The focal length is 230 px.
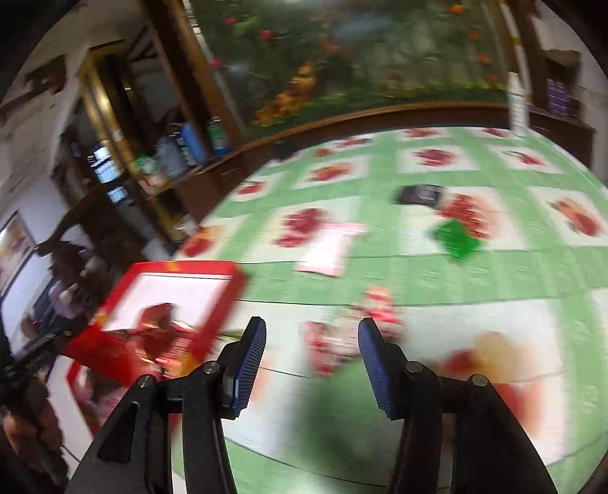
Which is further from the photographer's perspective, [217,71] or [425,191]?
[217,71]

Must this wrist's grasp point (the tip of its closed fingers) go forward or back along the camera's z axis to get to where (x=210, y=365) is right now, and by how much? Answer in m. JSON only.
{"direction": "back", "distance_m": 0.054}

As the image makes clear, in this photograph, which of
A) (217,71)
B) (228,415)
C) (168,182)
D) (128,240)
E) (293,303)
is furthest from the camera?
(168,182)

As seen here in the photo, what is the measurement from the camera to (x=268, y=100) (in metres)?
1.15

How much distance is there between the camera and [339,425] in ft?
0.40

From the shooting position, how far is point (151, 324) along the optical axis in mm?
204

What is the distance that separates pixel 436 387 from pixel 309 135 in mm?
1376

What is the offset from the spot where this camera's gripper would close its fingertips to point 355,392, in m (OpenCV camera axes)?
(0.029, 0.051, 0.007)

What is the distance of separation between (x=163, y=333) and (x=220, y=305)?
71 millimetres

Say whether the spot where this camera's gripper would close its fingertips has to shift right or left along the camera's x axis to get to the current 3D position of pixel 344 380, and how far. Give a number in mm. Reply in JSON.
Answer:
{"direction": "right", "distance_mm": 23}

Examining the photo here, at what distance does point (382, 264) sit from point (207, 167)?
1.52 meters

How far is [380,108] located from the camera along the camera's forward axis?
1.03 metres

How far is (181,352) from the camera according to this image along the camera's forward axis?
0.18m

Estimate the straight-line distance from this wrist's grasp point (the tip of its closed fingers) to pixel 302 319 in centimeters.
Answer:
7.1

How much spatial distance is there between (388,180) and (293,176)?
223 millimetres

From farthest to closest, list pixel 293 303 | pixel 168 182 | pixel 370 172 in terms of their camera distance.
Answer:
pixel 168 182 > pixel 370 172 > pixel 293 303

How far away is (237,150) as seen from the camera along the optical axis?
53.85 inches

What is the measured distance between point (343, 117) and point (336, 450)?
4.366 ft

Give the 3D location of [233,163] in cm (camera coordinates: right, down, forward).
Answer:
(-51.0, -65.3, 140.0)

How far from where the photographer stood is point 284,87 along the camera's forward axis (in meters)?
1.07

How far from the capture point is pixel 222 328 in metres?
0.22

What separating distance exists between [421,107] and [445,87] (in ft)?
0.74

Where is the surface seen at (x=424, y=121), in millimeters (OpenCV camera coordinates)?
(602, -741, 963)

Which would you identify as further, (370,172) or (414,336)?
(370,172)

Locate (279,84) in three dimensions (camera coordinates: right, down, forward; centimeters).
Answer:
(-18.0, -102.7, 106.3)

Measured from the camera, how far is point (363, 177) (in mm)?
369
